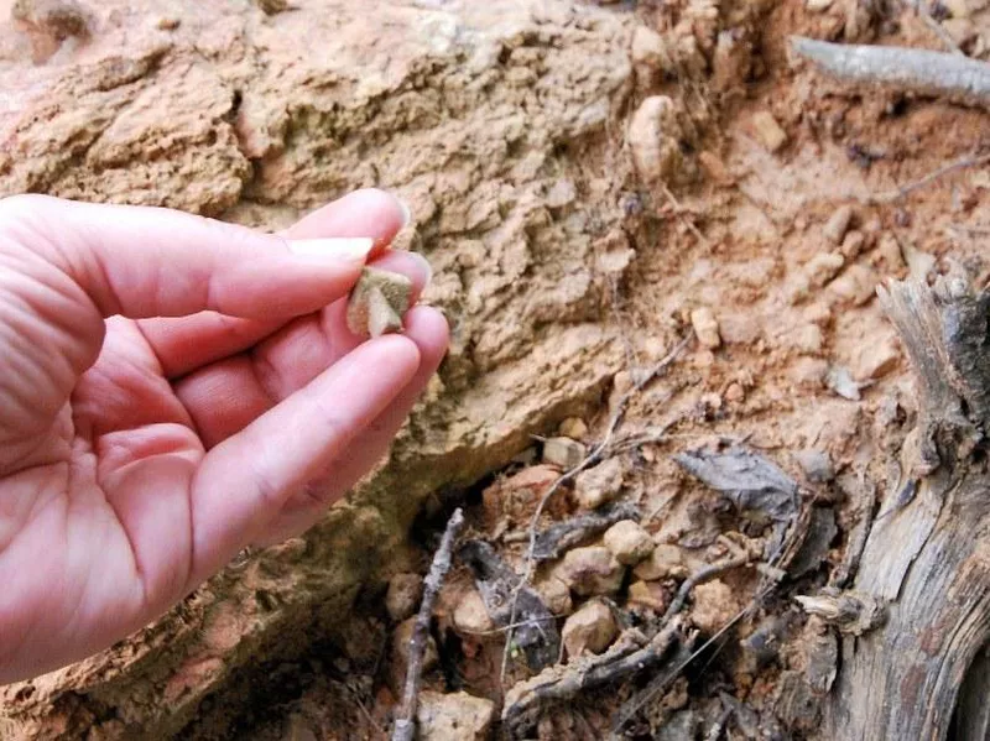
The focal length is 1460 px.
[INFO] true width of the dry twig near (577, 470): 0.3 cm
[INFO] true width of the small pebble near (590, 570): 2.4 cm
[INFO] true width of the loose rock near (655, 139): 1.9 cm
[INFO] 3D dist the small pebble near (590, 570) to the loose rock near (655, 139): 17.4 cm
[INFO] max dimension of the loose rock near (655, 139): 3.3 cm
